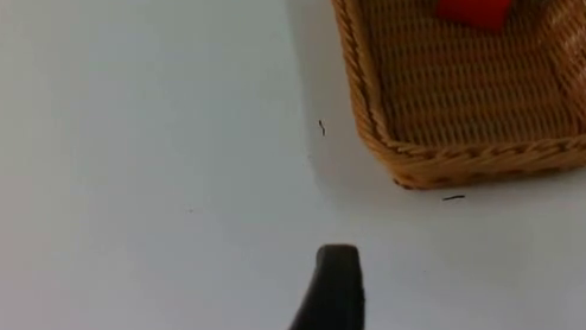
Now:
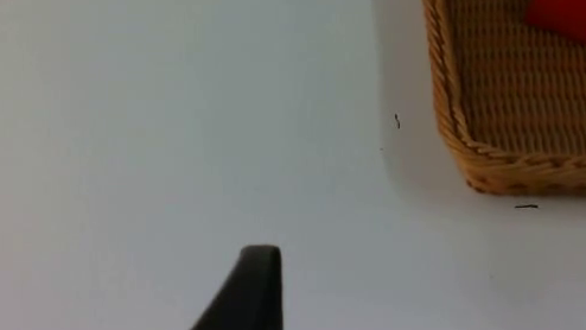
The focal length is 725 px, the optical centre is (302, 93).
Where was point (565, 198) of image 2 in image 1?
[489, 185]
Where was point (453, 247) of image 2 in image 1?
[386, 246]
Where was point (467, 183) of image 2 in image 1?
[395, 181]
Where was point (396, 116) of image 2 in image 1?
[320, 123]
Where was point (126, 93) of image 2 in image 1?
[42, 128]
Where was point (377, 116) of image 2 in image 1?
[301, 124]
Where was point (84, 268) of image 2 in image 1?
[11, 315]
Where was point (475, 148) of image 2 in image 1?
[395, 148]
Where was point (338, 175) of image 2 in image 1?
[267, 187]
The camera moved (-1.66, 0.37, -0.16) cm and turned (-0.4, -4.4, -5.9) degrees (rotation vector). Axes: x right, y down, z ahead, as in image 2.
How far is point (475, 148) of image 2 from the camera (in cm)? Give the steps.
Match in image 1: (395, 148)
Lens distortion: small
With the camera's turn undone = (395, 148) rotated by (0.4, 4.4, 5.9) degrees = (446, 156)
Shift in x = 446 - 475 = -29 px
Pixels from centre = 446 - 302 = 144 px
Depth = (focal length * move right - pixels from centre * move ahead) / shift = (725 * (-1.66) - 144 * (-0.16)) / (-29) = (-1203.5 - (-23.04)) / (-29) = -1180.46 / (-29) = 40.7 cm
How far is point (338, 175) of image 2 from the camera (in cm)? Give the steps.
Match in image 1: (267, 187)
Lens distortion: small
With the camera's turn undone = (267, 187) rotated by (0.4, 4.4, 5.9) degrees = (313, 181)
Shift in x = 313 - 338 = -25 px
Pixels from centre = 313 - 302 = 11 px
Depth = (focal length * move right - pixels from centre * move ahead) / shift = (725 * (-1.66) - 11 * (-0.16)) / (-25) = (-1203.5 - (-1.76)) / (-25) = -1201.74 / (-25) = 48.1 cm
